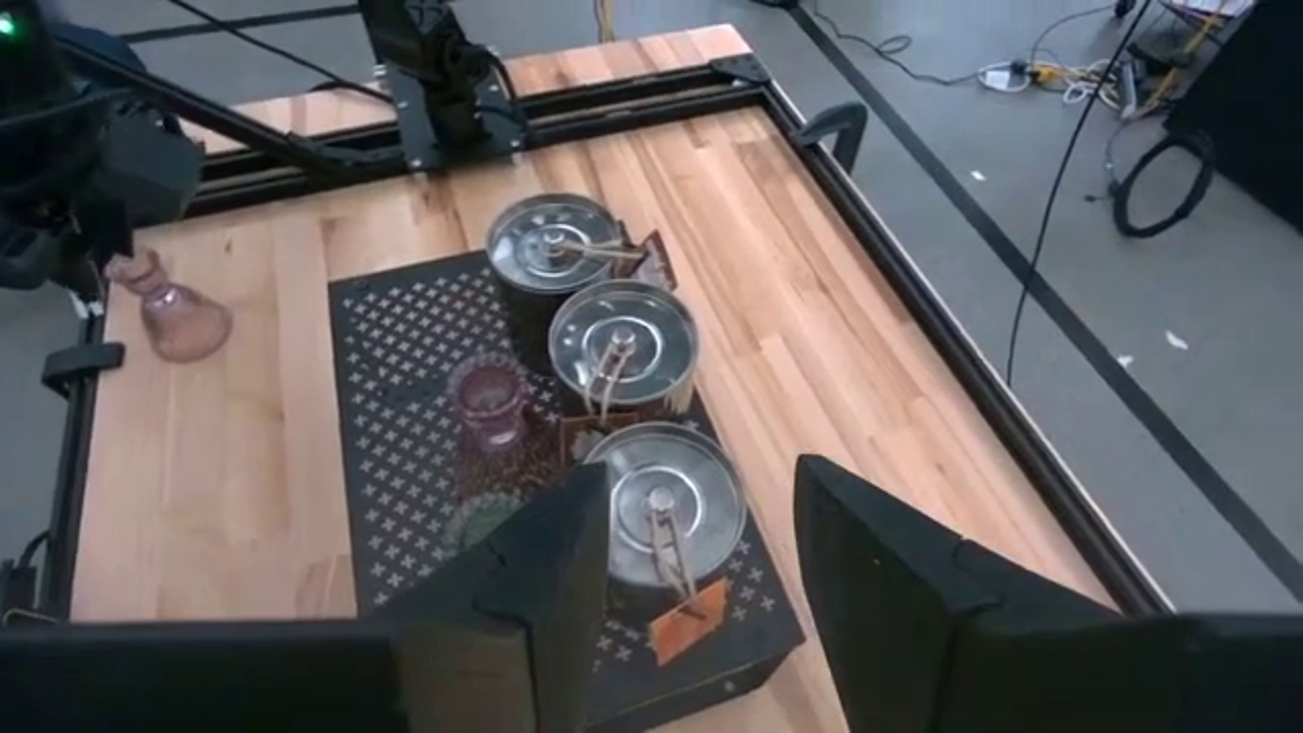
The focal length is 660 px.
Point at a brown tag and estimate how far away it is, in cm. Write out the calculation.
Location: (695, 619)
Opposite edges: (653, 646), (726, 598)
Apparent span = √((726 - 653)² + (646 - 598)²) = 87 px
Actual span ≈ 3.8 cm
Distance = focal length · actual span / apparent span = 660 · 3.8 / 87 = 28.8 cm
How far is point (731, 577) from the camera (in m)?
0.355
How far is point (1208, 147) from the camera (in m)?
1.879
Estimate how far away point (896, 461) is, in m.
0.551
